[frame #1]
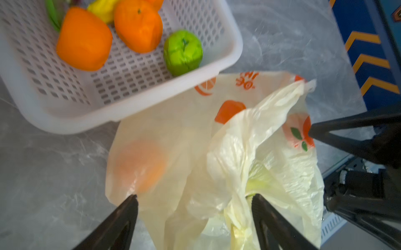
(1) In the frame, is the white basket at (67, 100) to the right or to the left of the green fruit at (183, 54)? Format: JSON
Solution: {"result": "left"}
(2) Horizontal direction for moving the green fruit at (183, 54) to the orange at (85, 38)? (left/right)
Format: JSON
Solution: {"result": "left"}
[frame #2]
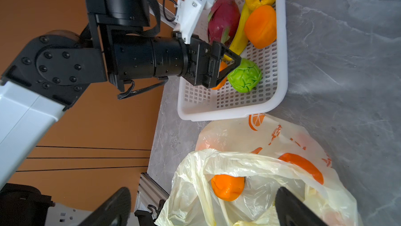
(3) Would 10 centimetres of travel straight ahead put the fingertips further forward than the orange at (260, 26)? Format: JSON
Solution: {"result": false}
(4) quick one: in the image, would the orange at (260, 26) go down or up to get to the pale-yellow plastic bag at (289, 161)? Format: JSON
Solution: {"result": "down"}
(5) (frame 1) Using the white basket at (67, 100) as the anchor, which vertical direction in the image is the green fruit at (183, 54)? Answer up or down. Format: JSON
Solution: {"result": "up"}
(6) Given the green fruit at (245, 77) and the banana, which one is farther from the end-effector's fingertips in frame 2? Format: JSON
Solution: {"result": "banana"}
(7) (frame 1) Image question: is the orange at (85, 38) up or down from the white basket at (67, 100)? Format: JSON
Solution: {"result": "up"}
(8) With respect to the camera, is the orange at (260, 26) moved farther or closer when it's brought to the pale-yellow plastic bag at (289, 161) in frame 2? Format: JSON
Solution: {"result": "closer"}
